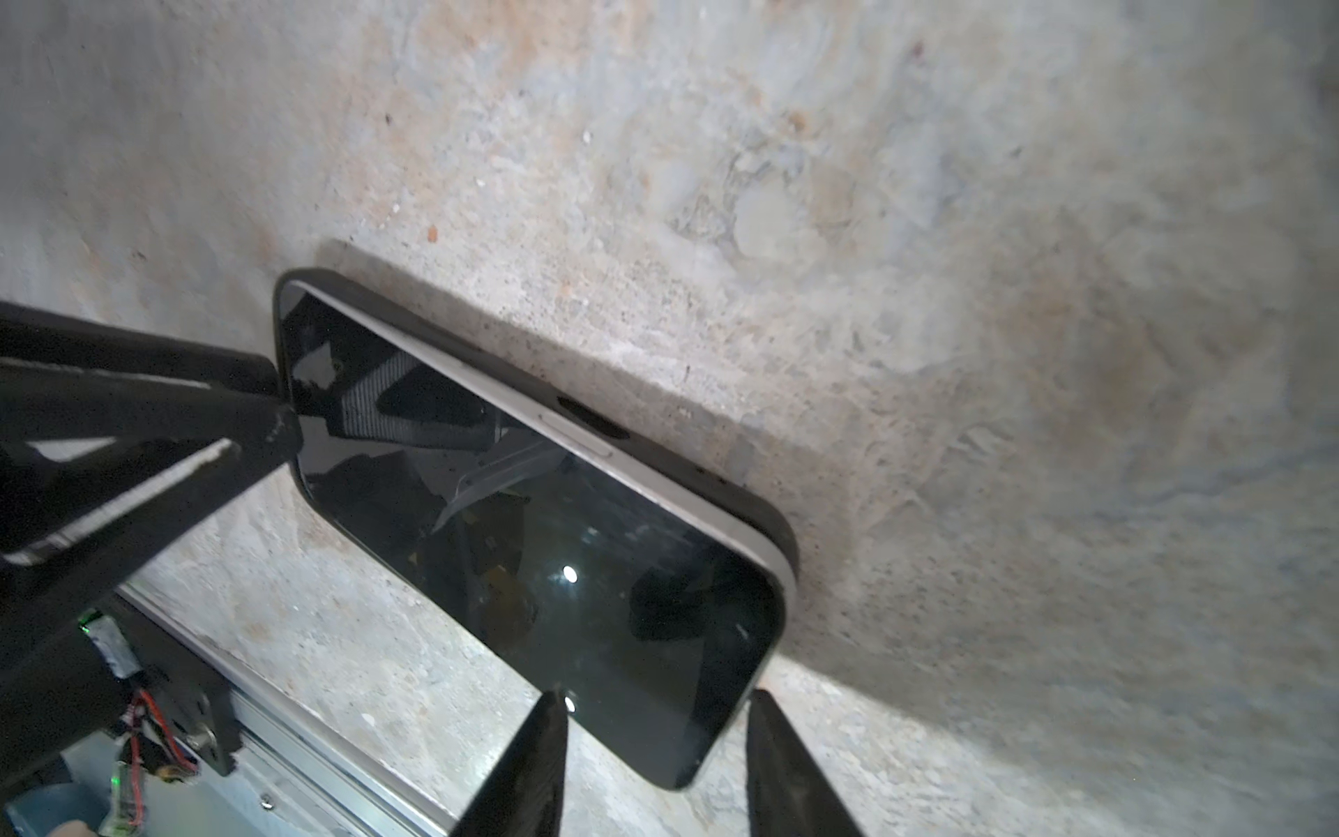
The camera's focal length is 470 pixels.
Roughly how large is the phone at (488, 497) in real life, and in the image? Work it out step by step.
Physical span ≈ 14.8 cm
Endpoints: (277, 357), (757, 675)
Apparent span = √((757 − 277)² + (675 − 357)²) = 576 px
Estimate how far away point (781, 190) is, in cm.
8.0
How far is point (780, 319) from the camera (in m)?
0.09
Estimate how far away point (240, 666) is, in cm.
24.5
